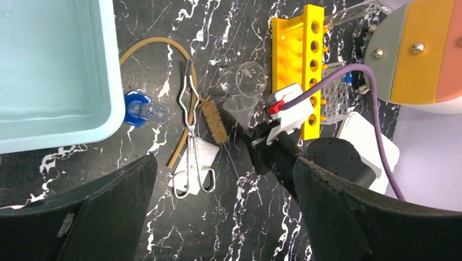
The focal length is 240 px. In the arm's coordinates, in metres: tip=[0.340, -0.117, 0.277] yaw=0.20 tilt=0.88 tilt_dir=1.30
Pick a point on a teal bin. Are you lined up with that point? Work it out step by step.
Teal bin: pixel (63, 109)
Going straight down, the gripper lands at: (146, 127)
Gap right in the image ~ -0.108 m
Gap up in the image ~ 0.030 m
Image right, in the arm's axes = (cos(yaw), sin(yaw)) = (cos(0.20), sin(0.20)) = (0.980, 0.199)
Image up, in the arm's axes = (-sin(yaw), cos(yaw)) = (-0.199, 0.980)
Move = gap right * image right + gap up * image up = -0.108 * (0.980, 0.199) + 0.030 * (-0.199, 0.980) = (-0.112, 0.008) m
Target = tip + move = (0.340, -0.117) + (-0.112, 0.008) = (0.228, -0.109) m
Distance to move = sqrt((-0.112)**2 + 0.008**2) = 0.112 m
Lined up (within 0.02 m)? 0.112 >= 0.02, so no
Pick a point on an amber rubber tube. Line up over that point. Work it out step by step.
Amber rubber tube: pixel (151, 40)
Going straight down, the gripper lands at: (146, 127)
Gap right in the image ~ 0.011 m
Gap up in the image ~ 0.134 m
Image right, in the arm's axes = (cos(yaw), sin(yaw)) = (cos(0.20), sin(0.20)) = (0.980, 0.199)
Image up, in the arm's axes = (-sin(yaw), cos(yaw)) = (-0.199, 0.980)
Move = gap right * image right + gap up * image up = 0.011 * (0.980, 0.199) + 0.134 * (-0.199, 0.980) = (-0.016, 0.134) m
Target = tip + move = (0.340, -0.117) + (-0.016, 0.134) = (0.324, 0.017) m
Distance to move = sqrt((-0.016)**2 + 0.134**2) = 0.135 m
Already lined up (within 0.02 m)? 0.135 >= 0.02, so no
